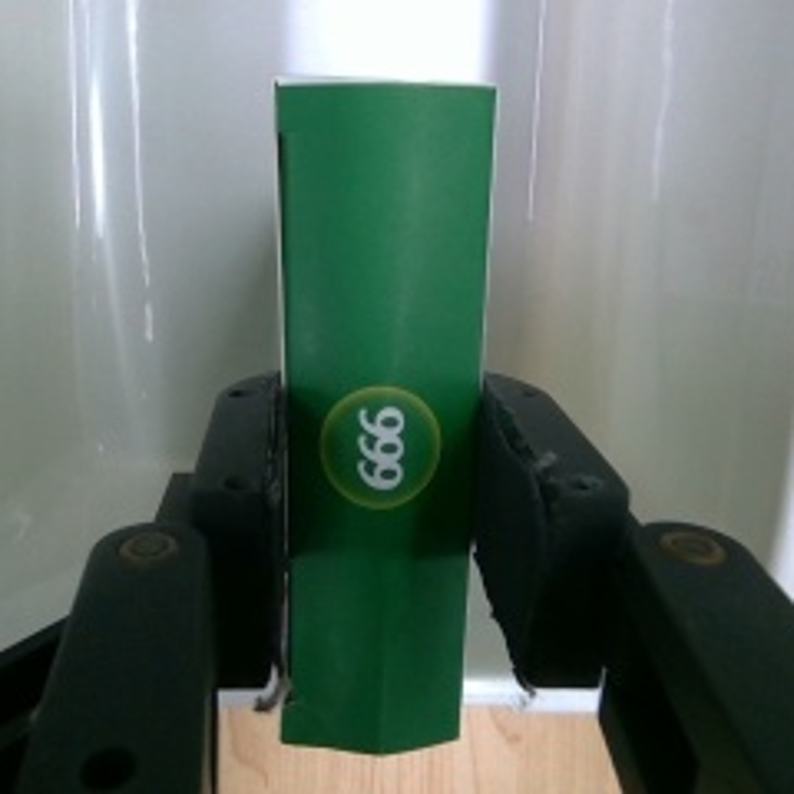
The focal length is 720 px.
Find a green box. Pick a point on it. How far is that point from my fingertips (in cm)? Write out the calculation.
Where the fingertips would meet: at (376, 438), depth ≈ 11.2 cm
Green box: at (382, 140), depth ≈ 8.5 cm
Forward = object depth - fingertip depth = 8.5 - 11.2 = -2.7 cm
Right of the fingertips ≈ -0.1 cm
Down from the fingertips ≈ -3.7 cm
Straight-line distance = √(forward² + right² + down²) = √((-2.7)² + (-0.1)² + (-3.7)²) = 4.6 cm
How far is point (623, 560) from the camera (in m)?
0.074
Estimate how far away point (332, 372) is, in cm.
9.1
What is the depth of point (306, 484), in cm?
9.5
